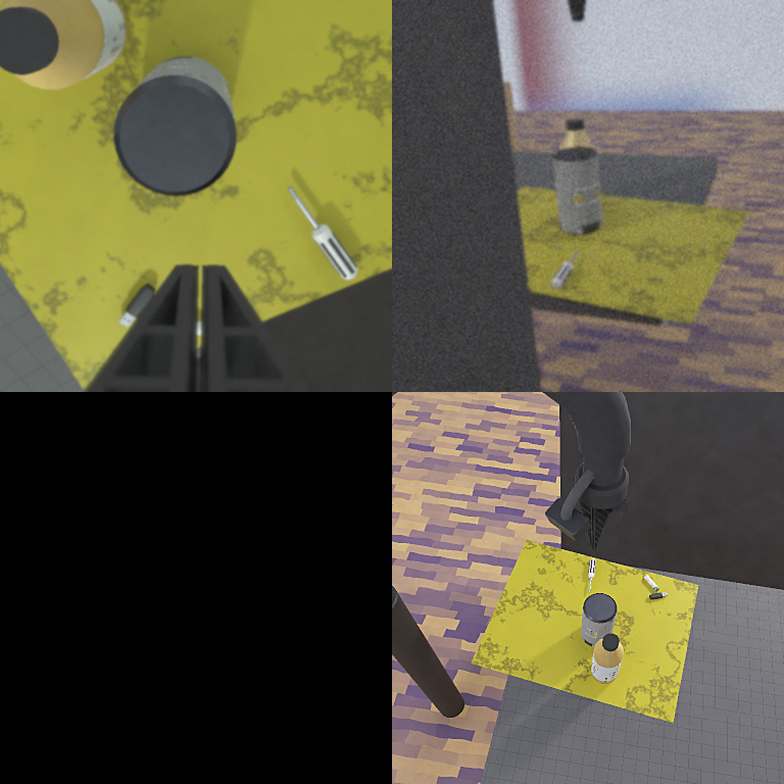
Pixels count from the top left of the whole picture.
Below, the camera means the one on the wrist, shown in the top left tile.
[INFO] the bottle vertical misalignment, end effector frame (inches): 1.7 up
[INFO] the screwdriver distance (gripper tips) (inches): 12.8
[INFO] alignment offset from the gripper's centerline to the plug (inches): 2.1 to the left, then 6.8 down
